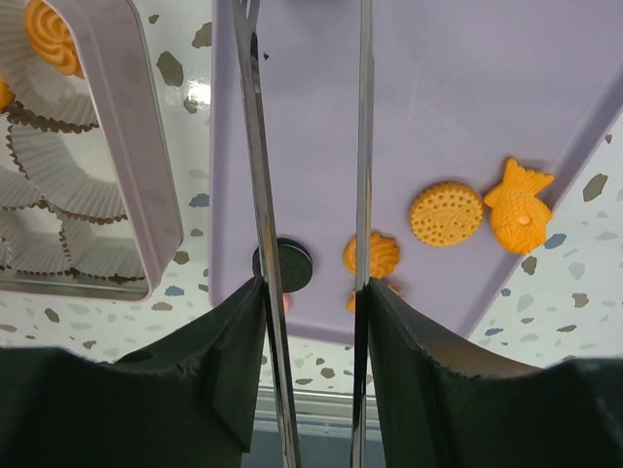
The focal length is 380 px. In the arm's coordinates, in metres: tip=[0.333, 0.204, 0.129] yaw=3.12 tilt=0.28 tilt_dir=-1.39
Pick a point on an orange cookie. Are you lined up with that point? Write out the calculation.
Orange cookie: pixel (446, 212)
Where the gripper would land: (328, 164)
Gap right in the picture ≈ 0.078 m
Gap up in the picture ≈ -0.026 m
Picture right, in the arm's axes = (cos(yaw), sin(yaw)) = (cos(3.12), sin(3.12)) = (-1.000, 0.022)
Picture up, in the arm's axes = (-sin(yaw), cos(yaw)) = (-0.022, -1.000)
Move = gap right · picture right + gap up · picture up = 0.078 · (-1.000, 0.022) + (-0.026) · (-0.022, -1.000) = (-0.077, 0.028) m
New position = tip + move = (0.333, 0.204) + (-0.077, 0.028) = (0.256, 0.232) m
Length of the move = √((-0.077)² + 0.028²) = 0.082 m
Lined up (within 0.02 m)? 0.082 ≥ 0.02, so no
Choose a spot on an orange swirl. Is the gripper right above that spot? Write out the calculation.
Orange swirl: pixel (49, 33)
Where the gripper would land: (328, 164)
Gap right in the picture ≈ -0.142 m
Gap up in the picture ≈ 0.078 m
Picture right, in the arm's axes = (cos(yaw), sin(yaw)) = (cos(3.12), sin(3.12)) = (-1.000, 0.022)
Picture up, in the arm's axes = (-sin(yaw), cos(yaw)) = (-0.022, -1.000)
Move = gap right · picture right + gap up · picture up = -0.142 · (-1.000, 0.022) + 0.078 · (-0.022, -1.000) = (0.140, -0.081) m
New position = tip + move = (0.333, 0.204) + (0.140, -0.081) = (0.473, 0.123) m
Length of the move = √(0.140² + (-0.081)²) = 0.162 m
Lined up (within 0.02 m)? 0.162 ≥ 0.02, so no
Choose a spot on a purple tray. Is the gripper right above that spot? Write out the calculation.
Purple tray: pixel (485, 80)
Where the gripper would land: (328, 164)
Gap right in the picture ≈ 0.086 m
Gap up in the picture ≈ 0.054 m
Picture right, in the arm's axes = (cos(yaw), sin(yaw)) = (cos(3.12), sin(3.12)) = (-1.000, 0.022)
Picture up, in the arm's axes = (-sin(yaw), cos(yaw)) = (-0.022, -1.000)
Move = gap right · picture right + gap up · picture up = 0.086 · (-1.000, 0.022) + 0.054 · (-0.022, -1.000) = (-0.087, -0.052) m
New position = tip + move = (0.333, 0.204) + (-0.087, -0.052) = (0.246, 0.152) m
Length of the move = √((-0.087)² + (-0.052)²) = 0.101 m
Lined up (within 0.02 m)? 0.101 ≥ 0.02, so no
